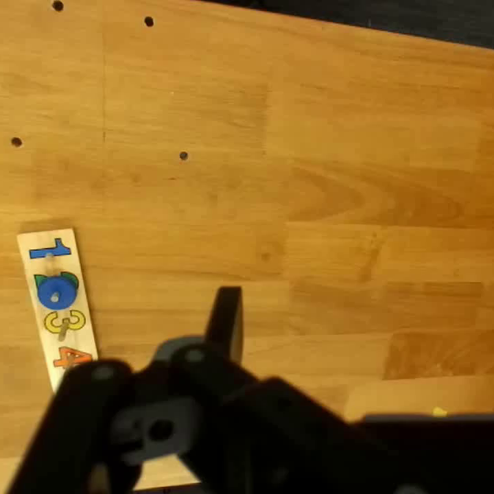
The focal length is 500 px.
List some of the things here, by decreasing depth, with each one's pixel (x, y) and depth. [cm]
1. blue disc: [55, 293], 54.6 cm
2. wooden number board: [51, 259], 53.4 cm

